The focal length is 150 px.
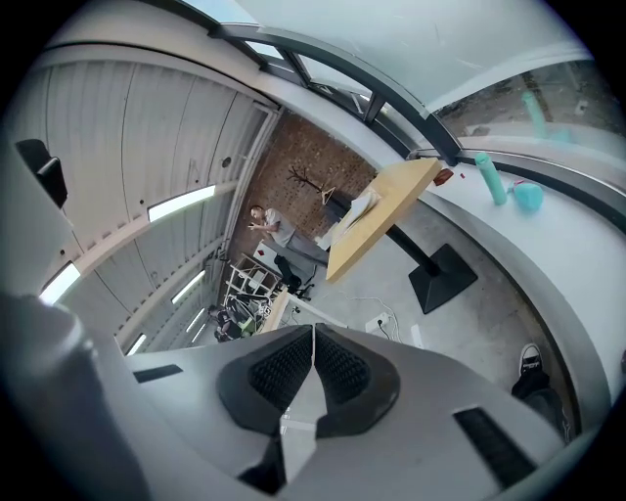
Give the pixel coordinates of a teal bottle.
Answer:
[492,178]

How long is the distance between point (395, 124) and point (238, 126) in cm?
282.6

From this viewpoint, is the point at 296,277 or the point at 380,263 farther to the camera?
the point at 296,277

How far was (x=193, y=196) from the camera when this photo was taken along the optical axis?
1.887 meters

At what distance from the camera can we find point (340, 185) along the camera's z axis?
2.575 m

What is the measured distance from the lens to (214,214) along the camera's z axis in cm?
333.4

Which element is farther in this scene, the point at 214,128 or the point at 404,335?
the point at 214,128

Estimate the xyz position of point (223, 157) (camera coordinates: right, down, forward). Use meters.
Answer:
(-1.856, -1.955, 2.426)

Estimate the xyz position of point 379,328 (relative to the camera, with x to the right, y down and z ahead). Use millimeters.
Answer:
(467, 548, 960)

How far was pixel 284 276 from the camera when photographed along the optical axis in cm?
282.7

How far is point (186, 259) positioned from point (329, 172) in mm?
3909

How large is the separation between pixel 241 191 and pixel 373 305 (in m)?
3.325

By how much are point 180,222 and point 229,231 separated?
1359 millimetres

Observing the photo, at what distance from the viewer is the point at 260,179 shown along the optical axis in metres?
2.826

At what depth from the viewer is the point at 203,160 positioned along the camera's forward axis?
6.603 ft

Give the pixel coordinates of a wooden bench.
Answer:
(377, 210)

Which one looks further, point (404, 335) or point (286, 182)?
point (286, 182)

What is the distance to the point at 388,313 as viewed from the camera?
3.171 feet

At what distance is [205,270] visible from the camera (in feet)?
13.083
